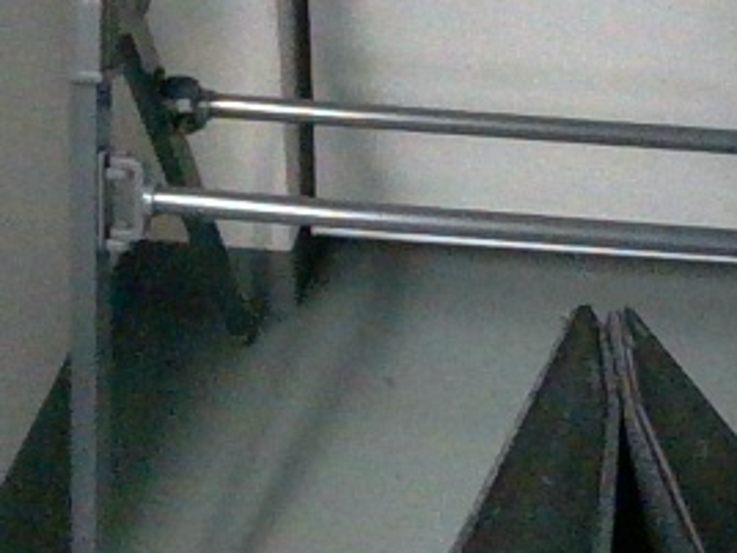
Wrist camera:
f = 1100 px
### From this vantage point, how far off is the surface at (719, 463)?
About 0.079 metres

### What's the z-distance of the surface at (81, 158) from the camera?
About 0.935 metres

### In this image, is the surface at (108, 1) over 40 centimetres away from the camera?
Yes

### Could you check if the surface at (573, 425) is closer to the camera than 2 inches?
No

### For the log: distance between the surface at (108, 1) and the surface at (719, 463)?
About 0.881 metres

